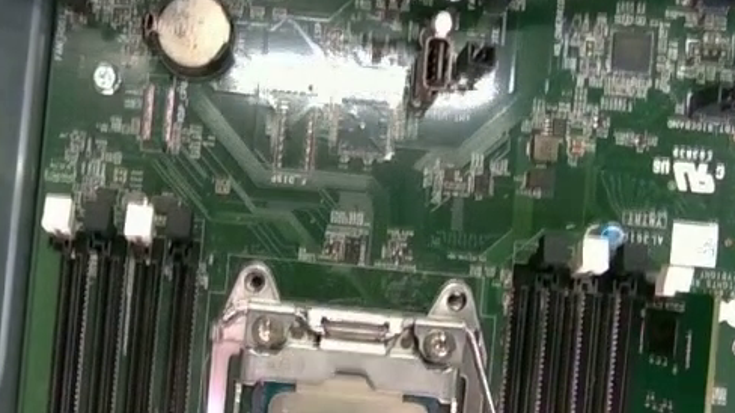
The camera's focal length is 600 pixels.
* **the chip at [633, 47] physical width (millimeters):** 12
